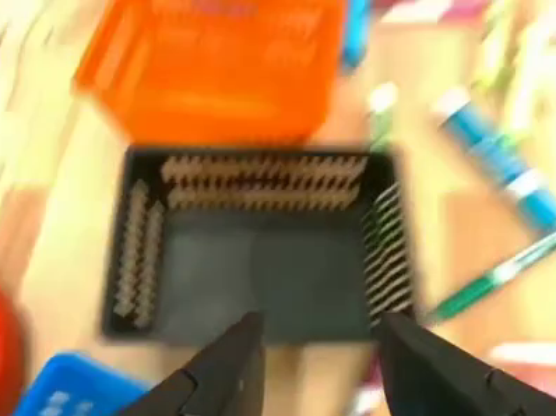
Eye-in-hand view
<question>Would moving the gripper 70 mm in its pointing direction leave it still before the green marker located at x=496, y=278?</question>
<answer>yes</answer>
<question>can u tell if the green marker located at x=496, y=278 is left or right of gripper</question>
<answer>right</answer>
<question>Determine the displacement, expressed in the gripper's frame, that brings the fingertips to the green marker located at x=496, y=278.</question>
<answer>121 mm right, 53 mm down, 162 mm forward</answer>
